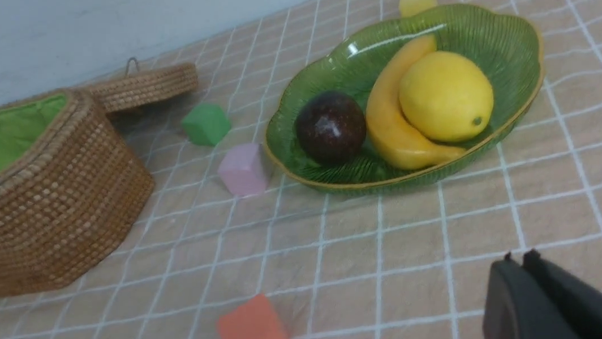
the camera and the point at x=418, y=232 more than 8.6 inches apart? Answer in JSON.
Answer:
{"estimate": true}
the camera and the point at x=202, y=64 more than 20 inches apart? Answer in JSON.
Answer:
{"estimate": true}
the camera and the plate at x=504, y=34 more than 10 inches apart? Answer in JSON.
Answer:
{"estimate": true}
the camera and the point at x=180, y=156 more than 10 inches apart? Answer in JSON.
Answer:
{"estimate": true}
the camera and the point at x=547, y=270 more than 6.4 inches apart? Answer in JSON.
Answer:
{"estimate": false}
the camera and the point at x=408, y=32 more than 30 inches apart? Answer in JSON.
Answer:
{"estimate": false}
